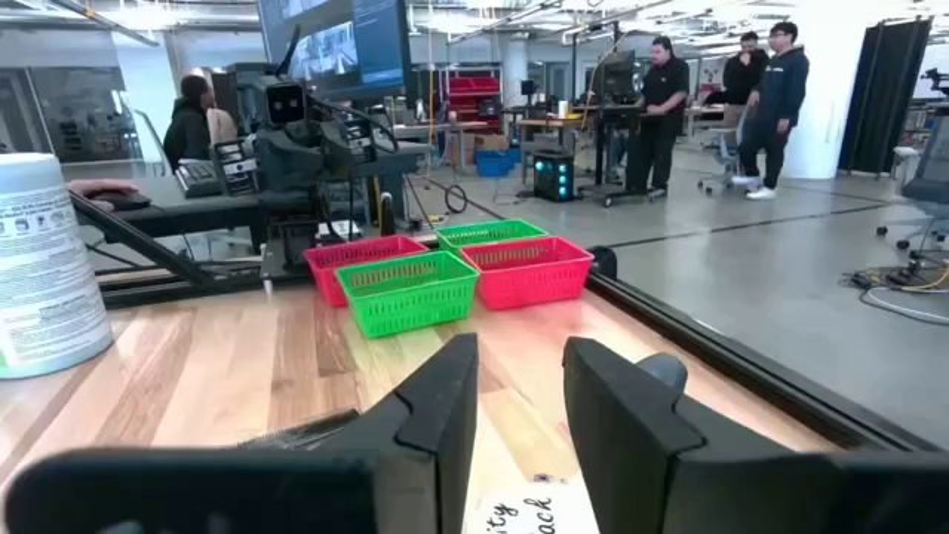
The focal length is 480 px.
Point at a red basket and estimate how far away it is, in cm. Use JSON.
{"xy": [536, 269], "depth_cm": 58.8}
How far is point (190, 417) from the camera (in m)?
0.410
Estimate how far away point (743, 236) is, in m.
3.997
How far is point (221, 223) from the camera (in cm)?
95.9
